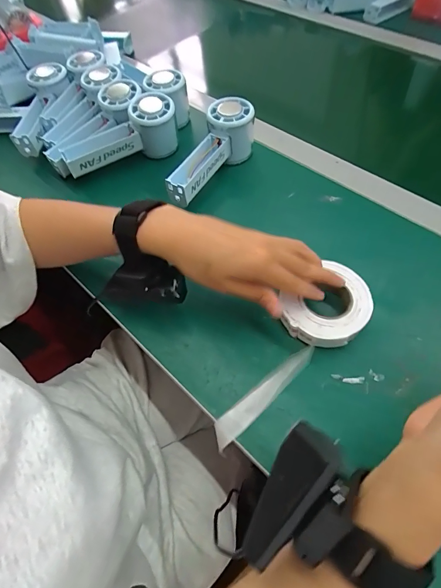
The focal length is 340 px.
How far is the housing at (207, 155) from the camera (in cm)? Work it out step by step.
Endpoints: (247, 100), (183, 207)
Actual size ~ 15.1 cm
Size in pixels = sqrt((247 - 183)**2 + (207 - 100)**2) = 125 px
Depth = focal length * actual size / size in pixels = 340 * 15.1 / 125 = 41.1 cm
